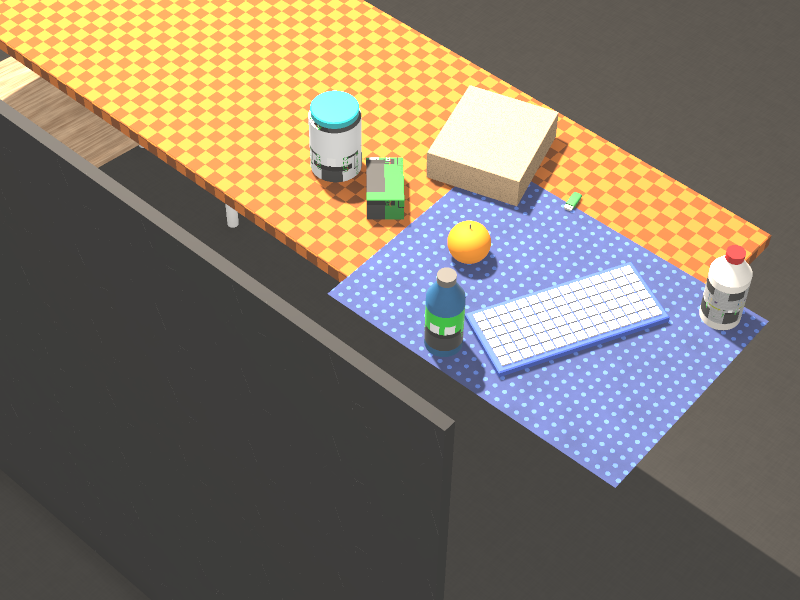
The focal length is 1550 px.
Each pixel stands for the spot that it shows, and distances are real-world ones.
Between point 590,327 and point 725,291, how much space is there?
0.713ft

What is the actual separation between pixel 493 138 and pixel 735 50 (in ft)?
6.20

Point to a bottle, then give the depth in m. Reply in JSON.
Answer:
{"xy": [444, 315], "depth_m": 2.355}

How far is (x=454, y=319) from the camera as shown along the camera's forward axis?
93.18 inches

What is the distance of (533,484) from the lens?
3.38 m

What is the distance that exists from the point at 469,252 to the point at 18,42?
3.305 feet

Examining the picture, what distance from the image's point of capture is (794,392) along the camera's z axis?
11.668 ft

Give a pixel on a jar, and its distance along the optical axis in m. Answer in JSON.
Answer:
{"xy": [335, 136], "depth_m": 2.591}

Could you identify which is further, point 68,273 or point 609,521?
point 609,521

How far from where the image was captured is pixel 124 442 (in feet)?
8.98

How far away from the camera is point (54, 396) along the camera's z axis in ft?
9.36

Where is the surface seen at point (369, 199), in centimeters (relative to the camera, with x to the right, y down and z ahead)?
(-5.1, -16.8, 258.9)

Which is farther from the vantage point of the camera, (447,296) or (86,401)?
(86,401)

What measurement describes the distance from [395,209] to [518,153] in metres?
0.23

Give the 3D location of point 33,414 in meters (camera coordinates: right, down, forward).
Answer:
(-0.711, 0.222, 3.003)

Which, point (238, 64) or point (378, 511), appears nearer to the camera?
point (378, 511)

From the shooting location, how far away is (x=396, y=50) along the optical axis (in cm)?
291.1

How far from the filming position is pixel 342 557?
2.36 m

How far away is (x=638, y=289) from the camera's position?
2.51 m
